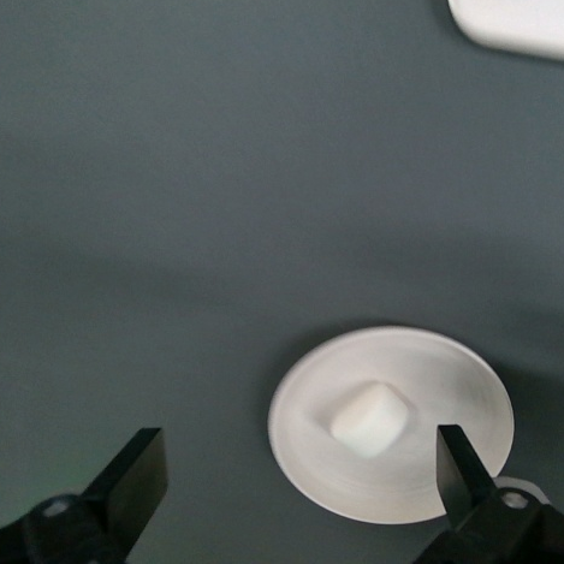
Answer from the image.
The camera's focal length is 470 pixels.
With respect to the gripper, is the bun at (x=370, y=417) located on the left or on the right?
right
How far is the plate at (x=306, y=449) from the end effector fingertips (inches)?
9.7 inches
